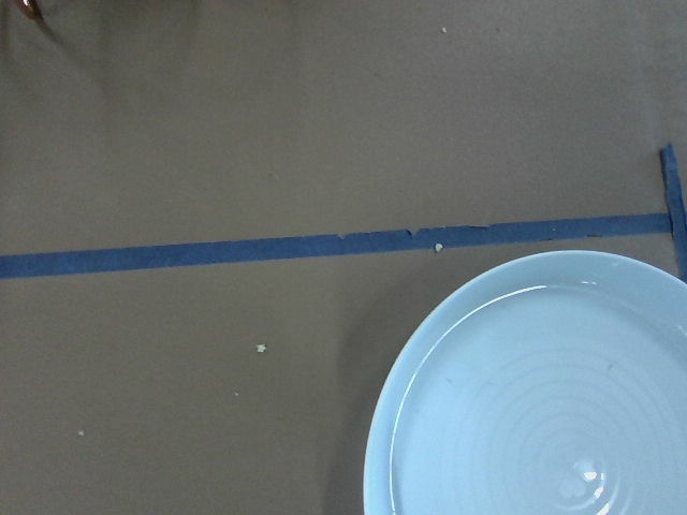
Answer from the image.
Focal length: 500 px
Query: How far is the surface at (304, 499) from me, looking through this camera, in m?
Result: roughly 0.201 meters
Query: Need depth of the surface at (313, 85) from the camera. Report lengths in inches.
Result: roughly 9.1 inches
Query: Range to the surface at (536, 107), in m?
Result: roughly 0.243 meters
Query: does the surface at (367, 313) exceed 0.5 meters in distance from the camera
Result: no
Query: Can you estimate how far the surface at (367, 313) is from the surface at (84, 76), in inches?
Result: roughly 6.4 inches
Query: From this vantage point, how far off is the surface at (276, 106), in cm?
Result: roughly 22.7 centimeters
